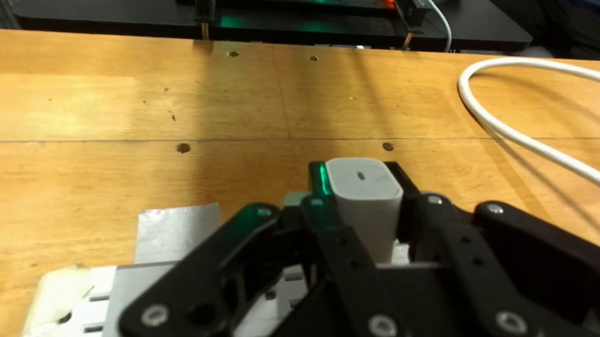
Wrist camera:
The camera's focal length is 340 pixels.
The spot at pixel (585,229) — depth (m)?
Judging by eye, the spot at pixel (585,229) is 0.257m from the camera.
How far from the camera would you say the spot at pixel (200,172) is (m)?
The z-distance from the camera to the spot at pixel (200,172) is 0.238m.
Could you check which is nearer to the camera, the spot at pixel (478,113) or the spot at pixel (9,82)?
Of the spot at pixel (478,113) and the spot at pixel (9,82), the shallower in depth is the spot at pixel (9,82).
